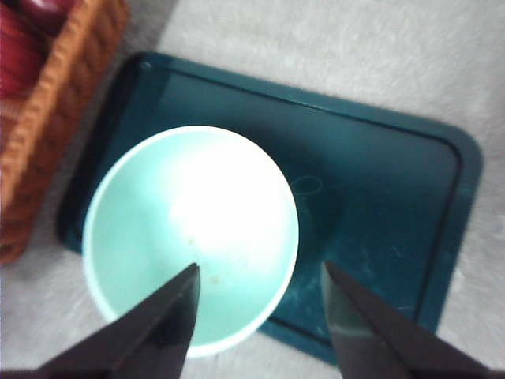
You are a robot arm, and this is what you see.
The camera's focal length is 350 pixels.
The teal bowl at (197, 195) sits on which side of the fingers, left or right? left
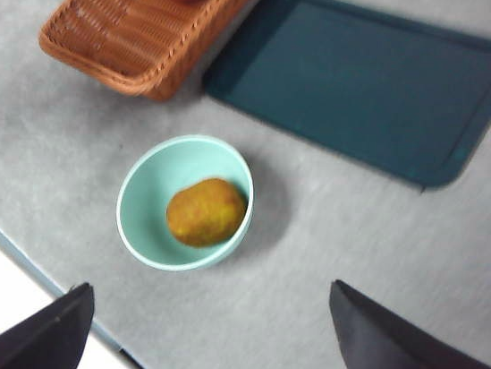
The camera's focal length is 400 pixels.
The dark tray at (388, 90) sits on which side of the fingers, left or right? right
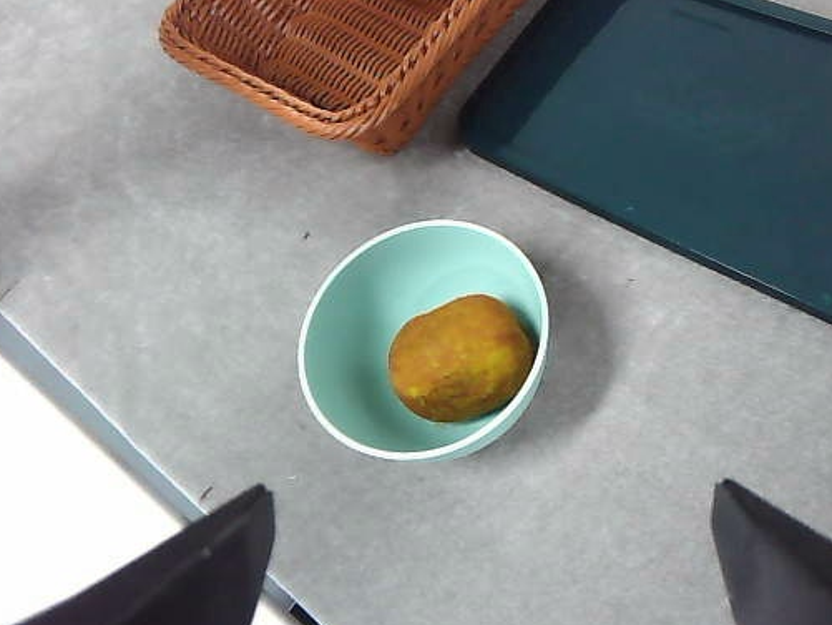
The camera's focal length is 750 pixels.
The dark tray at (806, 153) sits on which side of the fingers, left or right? right
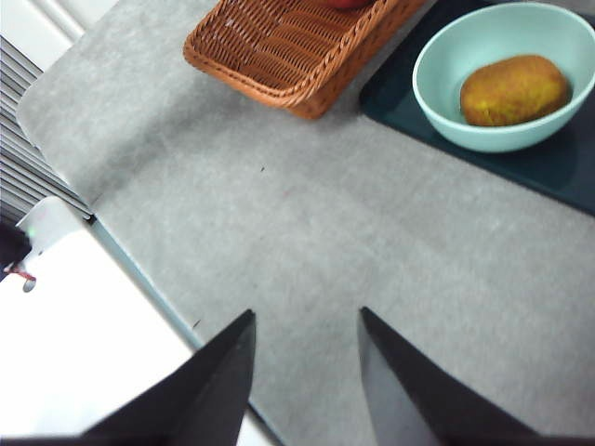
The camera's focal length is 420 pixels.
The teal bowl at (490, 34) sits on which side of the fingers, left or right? right
